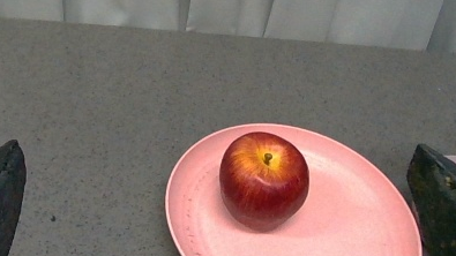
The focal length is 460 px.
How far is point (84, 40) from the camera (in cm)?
70.1
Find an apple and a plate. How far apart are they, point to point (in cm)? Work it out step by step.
Apple: pixel (263, 181), depth ≈ 38.5 cm
Plate: pixel (321, 253), depth ≈ 40.6 cm
Difference in the image plane ≈ 8.9 cm
Depth difference = 40.6 - 38.5 = 2.1 cm
Distance = √(difference in the image plane² + depth difference²) = √(8.9² + 2.1²) = 9.1 cm
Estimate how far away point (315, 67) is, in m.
0.68
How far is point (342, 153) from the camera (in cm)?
48.5
